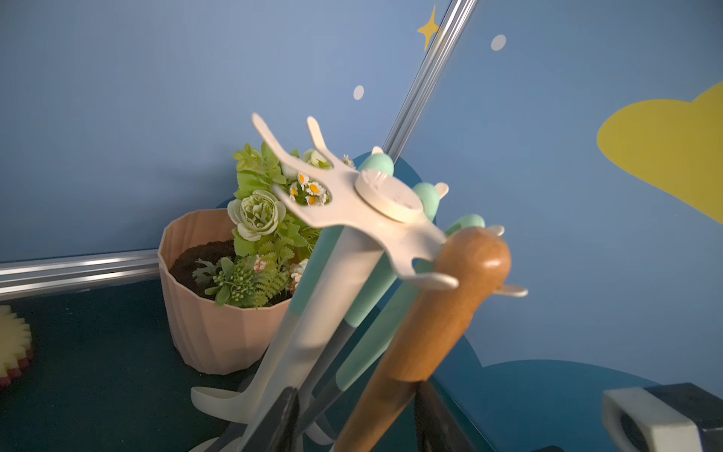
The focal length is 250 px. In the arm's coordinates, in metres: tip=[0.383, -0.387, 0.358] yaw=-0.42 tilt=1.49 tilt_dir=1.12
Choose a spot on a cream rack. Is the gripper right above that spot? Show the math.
Cream rack: pixel (388, 200)
Spot straight below the gripper: (357, 389)
Error right in the image ≈ -0.017 m (measured in the arm's xy plane; from this camera angle, the point appears right of the landing spot)
Error up in the image ≈ 0.030 m
Image right, in the arm's axes = (cos(yaw), sin(yaw)) = (cos(-0.42), sin(-0.42)) = (0.913, -0.408)
Image up, in the arm's axes = (-sin(yaw), cos(yaw)) = (0.408, 0.913)
Move = error right · image right + error up · image up = -0.017 · (0.913, -0.408) + 0.030 · (0.408, 0.913) = (-0.003, 0.034) m
Target = tip + move = (0.383, -0.387) + (-0.003, 0.034) = (0.380, -0.353) m
Distance to move = √((-0.003)² + 0.034²) = 0.034 m
Lined up (within 0.02 m)? 0.034 ≥ 0.02, so no
